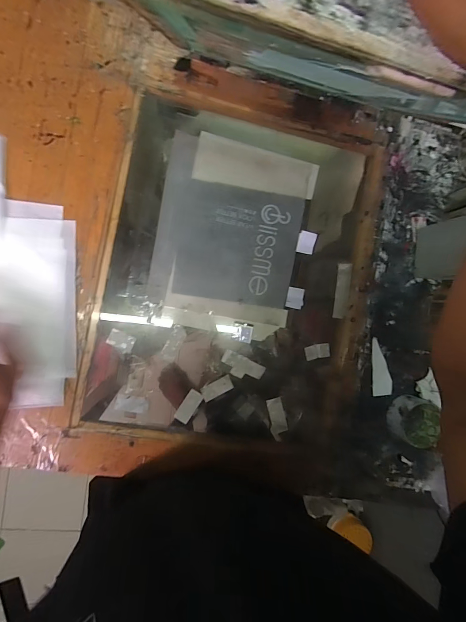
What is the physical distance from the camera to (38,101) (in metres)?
0.49

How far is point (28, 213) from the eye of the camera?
0.49 meters

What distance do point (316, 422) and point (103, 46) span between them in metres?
0.73

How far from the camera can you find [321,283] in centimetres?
81.0

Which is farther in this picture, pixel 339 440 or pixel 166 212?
pixel 339 440

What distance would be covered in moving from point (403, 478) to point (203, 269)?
54.2cm

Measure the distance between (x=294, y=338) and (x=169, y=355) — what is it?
0.732 feet

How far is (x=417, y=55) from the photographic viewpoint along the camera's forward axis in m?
0.15

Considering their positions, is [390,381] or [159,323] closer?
[159,323]

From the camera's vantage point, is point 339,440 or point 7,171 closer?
point 7,171

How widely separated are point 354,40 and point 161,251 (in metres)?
0.42

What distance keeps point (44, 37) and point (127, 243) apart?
1.130 feet

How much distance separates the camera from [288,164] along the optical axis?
0.55m

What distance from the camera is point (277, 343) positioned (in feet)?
1.82

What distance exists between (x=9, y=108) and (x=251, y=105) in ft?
1.27

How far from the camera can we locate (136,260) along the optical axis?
1.697ft

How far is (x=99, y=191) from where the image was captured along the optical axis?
50.6 cm

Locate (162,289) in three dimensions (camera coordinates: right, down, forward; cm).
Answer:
(-11.8, -3.5, 52.5)

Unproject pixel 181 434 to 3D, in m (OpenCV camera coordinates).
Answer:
(-0.088, 0.209, 0.529)

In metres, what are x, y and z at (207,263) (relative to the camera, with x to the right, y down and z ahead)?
(-0.044, -0.082, 0.534)

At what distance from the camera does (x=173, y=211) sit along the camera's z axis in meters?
0.52
